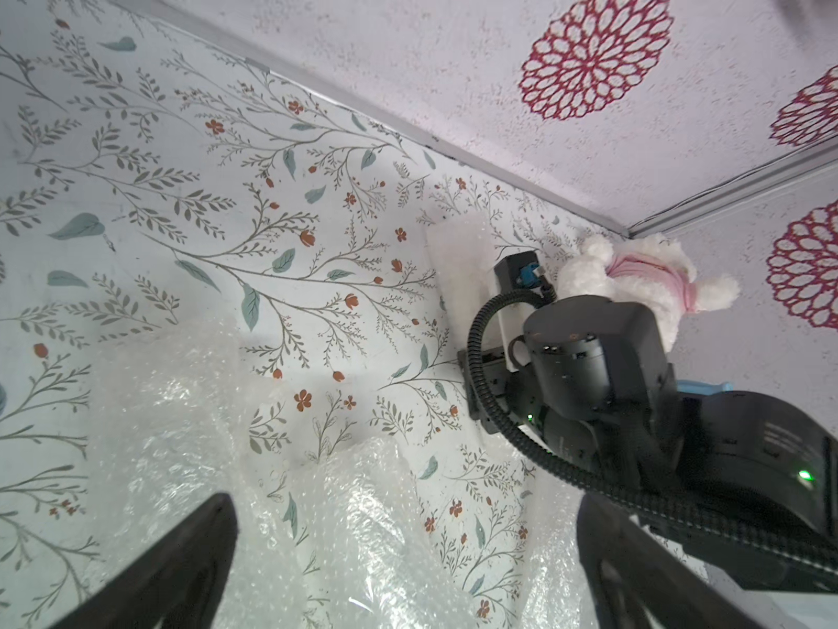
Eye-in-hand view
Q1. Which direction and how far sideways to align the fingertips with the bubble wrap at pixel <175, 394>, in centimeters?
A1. left by 13.7 cm

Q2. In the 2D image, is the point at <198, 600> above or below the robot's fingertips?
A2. below

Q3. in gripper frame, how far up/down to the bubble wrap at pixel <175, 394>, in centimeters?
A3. down by 4.5 cm

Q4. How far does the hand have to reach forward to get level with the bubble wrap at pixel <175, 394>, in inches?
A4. approximately 4.0 in

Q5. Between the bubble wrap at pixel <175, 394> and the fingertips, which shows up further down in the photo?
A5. the fingertips

